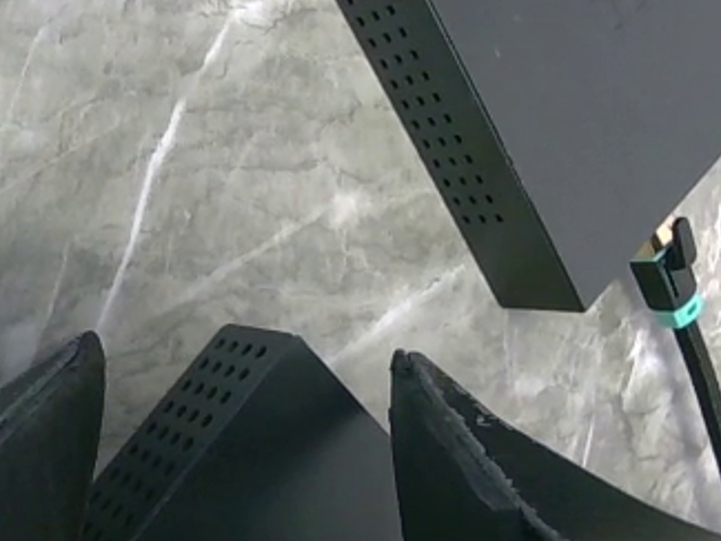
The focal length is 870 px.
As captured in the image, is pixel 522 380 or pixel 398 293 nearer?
pixel 398 293

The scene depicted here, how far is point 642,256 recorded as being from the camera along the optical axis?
223 mm

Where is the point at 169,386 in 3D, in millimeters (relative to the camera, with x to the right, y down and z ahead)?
(-36, 22, 159)

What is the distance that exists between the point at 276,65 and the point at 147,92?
2.9 centimetres

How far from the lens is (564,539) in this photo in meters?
0.073

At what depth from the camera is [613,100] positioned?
0.641ft

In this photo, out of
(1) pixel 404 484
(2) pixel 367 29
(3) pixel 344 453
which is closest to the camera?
(1) pixel 404 484

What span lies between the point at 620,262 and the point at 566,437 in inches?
2.06

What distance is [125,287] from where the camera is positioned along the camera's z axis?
0.154 meters

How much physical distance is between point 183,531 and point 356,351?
6.0 cm

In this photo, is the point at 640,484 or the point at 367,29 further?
the point at 640,484

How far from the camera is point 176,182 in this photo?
0.160 metres

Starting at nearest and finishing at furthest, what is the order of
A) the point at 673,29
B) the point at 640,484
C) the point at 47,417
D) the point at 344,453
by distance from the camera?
the point at 47,417, the point at 344,453, the point at 673,29, the point at 640,484

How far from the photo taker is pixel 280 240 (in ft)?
0.569

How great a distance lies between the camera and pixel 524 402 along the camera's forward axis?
215 mm

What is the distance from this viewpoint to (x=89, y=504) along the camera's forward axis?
145 mm

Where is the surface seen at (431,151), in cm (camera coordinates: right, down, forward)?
(1.5, -2.6, 19.1)

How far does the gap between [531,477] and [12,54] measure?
4.24 inches

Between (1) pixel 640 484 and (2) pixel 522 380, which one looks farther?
(1) pixel 640 484

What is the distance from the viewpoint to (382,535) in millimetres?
164

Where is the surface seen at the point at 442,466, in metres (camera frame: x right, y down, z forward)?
(0.010, 0.024, 0.108)

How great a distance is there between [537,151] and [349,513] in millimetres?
81

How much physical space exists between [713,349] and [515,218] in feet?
0.358
